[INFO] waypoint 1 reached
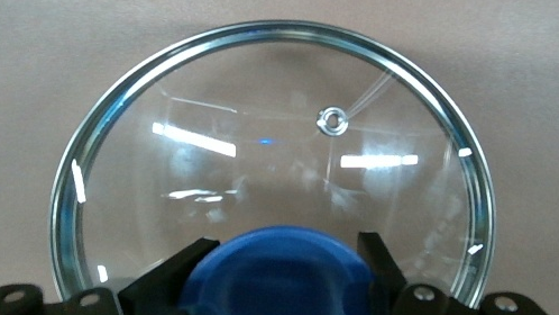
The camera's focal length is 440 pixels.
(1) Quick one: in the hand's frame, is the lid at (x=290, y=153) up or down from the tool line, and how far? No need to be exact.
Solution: Up by 3 cm.
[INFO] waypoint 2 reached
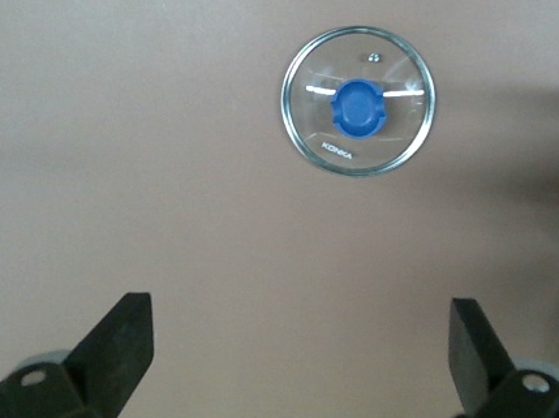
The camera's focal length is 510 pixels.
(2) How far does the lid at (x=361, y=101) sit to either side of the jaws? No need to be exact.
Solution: Right by 4 cm.
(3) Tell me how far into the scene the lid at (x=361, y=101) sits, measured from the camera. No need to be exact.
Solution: 52 cm.
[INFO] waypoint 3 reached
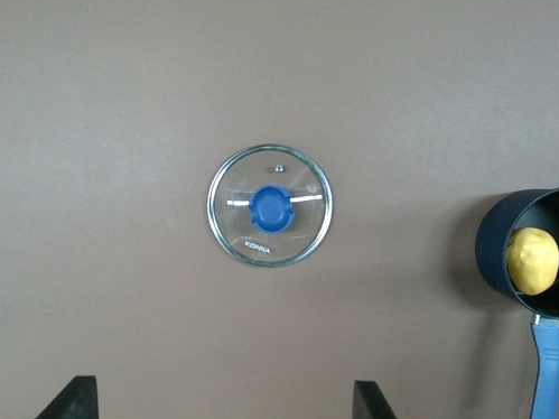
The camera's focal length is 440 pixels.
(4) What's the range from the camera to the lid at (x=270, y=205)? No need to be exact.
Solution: 55 cm.
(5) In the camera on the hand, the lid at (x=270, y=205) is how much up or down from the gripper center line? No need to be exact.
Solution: Up by 7 cm.
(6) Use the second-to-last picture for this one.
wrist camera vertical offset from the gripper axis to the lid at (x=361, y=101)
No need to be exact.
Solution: Up by 7 cm.
